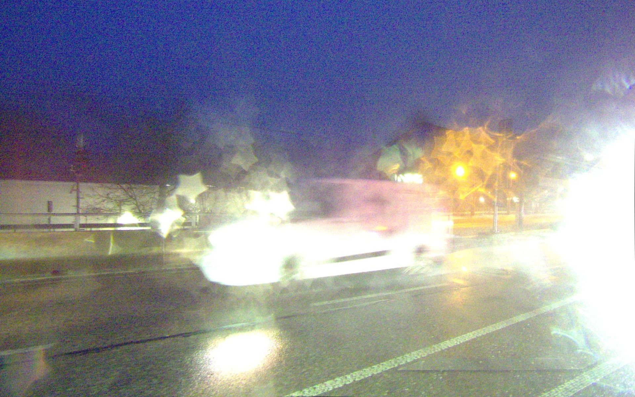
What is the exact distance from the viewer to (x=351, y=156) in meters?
6.04

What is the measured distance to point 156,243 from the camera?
713 cm

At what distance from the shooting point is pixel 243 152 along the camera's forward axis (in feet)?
96.4

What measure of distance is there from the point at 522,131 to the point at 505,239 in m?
14.1

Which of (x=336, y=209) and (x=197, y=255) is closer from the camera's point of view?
(x=336, y=209)

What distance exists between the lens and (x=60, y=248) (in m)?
6.30

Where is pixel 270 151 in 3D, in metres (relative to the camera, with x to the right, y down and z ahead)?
(-4.64, -4.42, 30.41)

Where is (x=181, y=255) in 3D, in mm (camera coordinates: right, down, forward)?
(-3123, 1173, 7323)

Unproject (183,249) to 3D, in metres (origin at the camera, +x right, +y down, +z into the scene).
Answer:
(-3.09, 1.06, 7.37)

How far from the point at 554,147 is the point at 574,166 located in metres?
6.65

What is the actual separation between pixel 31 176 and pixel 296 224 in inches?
1698

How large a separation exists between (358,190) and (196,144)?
28732mm

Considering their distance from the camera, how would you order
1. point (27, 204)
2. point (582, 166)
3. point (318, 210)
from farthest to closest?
point (27, 204), point (582, 166), point (318, 210)

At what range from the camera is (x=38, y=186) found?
35.9 m

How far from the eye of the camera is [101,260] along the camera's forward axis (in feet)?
21.4

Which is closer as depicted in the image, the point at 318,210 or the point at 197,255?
the point at 318,210

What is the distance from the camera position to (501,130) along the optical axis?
13909 millimetres

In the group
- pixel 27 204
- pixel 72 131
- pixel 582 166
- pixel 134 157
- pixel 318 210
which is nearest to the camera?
pixel 318 210

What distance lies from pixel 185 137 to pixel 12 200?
65.4 ft

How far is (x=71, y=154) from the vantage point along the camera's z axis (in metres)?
12.5

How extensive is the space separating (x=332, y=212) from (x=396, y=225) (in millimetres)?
1468

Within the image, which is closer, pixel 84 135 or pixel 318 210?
pixel 318 210

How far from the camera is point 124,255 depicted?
22.3ft
